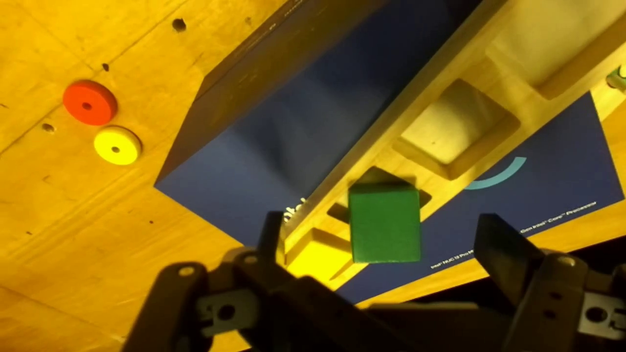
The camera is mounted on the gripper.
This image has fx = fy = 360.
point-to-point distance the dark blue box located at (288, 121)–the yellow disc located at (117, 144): 22 cm
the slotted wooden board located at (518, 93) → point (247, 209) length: 14 cm
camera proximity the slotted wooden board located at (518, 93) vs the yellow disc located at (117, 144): The slotted wooden board
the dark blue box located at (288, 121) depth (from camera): 16 cm
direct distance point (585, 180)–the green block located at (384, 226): 11 cm
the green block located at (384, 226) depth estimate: 16 cm
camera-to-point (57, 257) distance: 44 cm
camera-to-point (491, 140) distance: 15 cm
